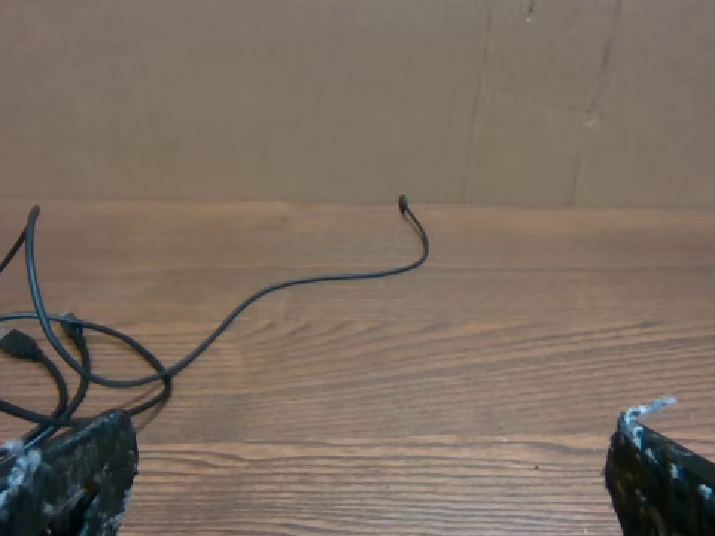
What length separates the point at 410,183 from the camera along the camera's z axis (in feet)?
2.00

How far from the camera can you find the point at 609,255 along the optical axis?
50.8cm

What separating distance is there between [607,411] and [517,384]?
60 mm

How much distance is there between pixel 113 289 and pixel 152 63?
26.2cm

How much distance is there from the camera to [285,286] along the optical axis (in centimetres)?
45.0

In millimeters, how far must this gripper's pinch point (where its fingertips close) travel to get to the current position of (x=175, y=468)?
230

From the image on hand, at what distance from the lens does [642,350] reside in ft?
1.22

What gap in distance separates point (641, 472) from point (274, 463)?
0.24m

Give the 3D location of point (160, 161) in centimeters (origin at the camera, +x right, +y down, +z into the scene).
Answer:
(-23.6, -12.8, 58.9)

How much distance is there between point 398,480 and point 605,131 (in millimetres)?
510

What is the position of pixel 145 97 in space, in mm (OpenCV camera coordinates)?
(-239, -192, 554)

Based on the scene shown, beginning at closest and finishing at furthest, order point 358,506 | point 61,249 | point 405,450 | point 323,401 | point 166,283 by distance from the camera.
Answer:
point 358,506 < point 405,450 < point 323,401 < point 166,283 < point 61,249

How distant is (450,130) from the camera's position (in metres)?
0.58

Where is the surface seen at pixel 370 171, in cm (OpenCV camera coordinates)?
(1.6, -11.9, 60.2)

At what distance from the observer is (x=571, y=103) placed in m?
0.57

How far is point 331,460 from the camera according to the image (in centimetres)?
28.6

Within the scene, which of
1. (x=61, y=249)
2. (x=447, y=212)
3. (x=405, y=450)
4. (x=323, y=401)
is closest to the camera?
(x=405, y=450)

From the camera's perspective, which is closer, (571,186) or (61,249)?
(61,249)

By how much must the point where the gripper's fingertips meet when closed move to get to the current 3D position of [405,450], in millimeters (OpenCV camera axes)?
(26, 77, 198)

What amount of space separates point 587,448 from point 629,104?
1.490 feet

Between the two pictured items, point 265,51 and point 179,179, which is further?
point 179,179

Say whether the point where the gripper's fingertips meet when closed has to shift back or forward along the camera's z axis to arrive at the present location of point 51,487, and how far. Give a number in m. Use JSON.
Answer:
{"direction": "back", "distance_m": 0.022}

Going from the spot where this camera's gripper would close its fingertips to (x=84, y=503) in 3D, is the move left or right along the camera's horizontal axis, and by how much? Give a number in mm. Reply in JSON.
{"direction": "left", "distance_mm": 49}

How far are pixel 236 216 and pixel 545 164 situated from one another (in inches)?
15.28

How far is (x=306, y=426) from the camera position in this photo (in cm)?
30.8

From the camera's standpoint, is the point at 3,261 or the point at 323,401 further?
the point at 3,261

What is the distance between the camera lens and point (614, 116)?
22.61 inches
